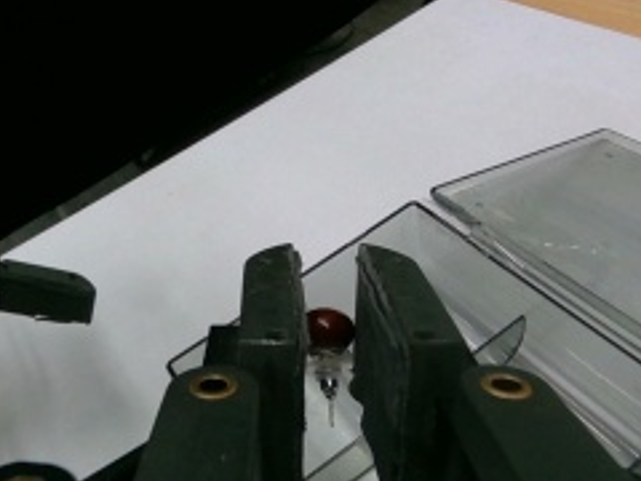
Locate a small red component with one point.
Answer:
(329, 330)

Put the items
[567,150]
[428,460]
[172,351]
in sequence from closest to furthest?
[428,460], [172,351], [567,150]

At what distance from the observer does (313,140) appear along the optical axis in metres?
0.364

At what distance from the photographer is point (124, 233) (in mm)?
342

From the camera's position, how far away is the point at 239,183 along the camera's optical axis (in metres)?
0.351

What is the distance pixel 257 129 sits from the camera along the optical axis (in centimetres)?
38.5

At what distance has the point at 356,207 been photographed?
0.314m

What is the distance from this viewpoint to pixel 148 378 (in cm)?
26.6

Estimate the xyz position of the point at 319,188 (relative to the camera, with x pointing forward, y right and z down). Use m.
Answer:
(0.332, -0.002, -0.029)

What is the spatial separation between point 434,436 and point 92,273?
0.945ft

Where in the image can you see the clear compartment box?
(567, 378)

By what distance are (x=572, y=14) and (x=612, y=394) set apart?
325 millimetres

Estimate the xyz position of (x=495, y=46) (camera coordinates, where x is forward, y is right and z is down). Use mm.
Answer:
(389, 112, -126)

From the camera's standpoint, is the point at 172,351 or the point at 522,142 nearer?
the point at 172,351

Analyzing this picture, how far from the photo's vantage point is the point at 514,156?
0.315 metres

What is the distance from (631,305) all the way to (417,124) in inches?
7.22

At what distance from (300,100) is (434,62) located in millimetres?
91

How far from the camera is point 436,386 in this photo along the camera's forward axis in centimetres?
7.4

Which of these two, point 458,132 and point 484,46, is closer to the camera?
point 458,132
